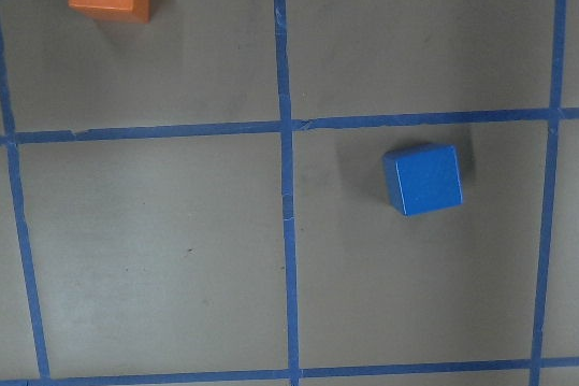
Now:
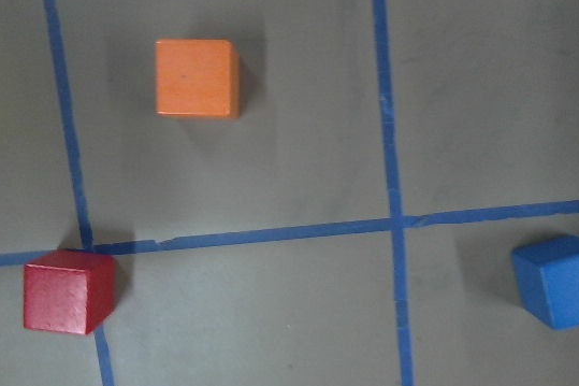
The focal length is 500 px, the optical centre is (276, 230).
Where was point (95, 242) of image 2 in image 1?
[17, 130]
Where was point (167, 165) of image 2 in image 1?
[83, 61]
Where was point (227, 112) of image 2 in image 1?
[131, 7]
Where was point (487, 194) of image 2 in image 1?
[364, 103]
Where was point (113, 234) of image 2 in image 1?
[33, 124]
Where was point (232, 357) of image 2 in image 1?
[140, 240]
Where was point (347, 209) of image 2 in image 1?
[243, 110]
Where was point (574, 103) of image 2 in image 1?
[440, 26]
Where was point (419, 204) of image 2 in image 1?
[306, 110]
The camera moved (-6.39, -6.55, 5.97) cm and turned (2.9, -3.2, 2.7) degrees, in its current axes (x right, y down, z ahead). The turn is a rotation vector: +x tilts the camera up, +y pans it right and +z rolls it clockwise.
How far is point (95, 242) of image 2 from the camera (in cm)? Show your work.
Same point in image 1: (17, 130)
Lens distortion: small
Corrected for the turn = (17, 130) rotated by (-2.9, 3.2, -2.7) degrees = (50, 170)
Disparity in y = 170 - 242 = -72 px
Pixels from centre = 170 - 230 = -60 px
Depth = (focal length · move down - pixels from centre · move ahead) / disparity = (500 · (-6.55) - (-60) · 5.97) / (-72) = (-3275 - (-358.2)) / (-72) = -2916.8 / (-72) = 40.5 cm
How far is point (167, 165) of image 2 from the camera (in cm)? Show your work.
Same point in image 1: (83, 61)
Lens distortion: small
Corrected for the turn = (83, 61) rotated by (-2.9, 3.2, -2.7) degrees = (110, 100)
Disparity in y = 100 - 165 = -65 px
Pixels from centre = 100 - 230 = -130 px
Depth = (focal length · move down - pixels from centre · move ahead) / disparity = (500 · (-6.55) - (-130) · 5.97) / (-65) = (-3275 - (-776.1)) / (-65) = -2498.9 / (-65) = 38.4 cm
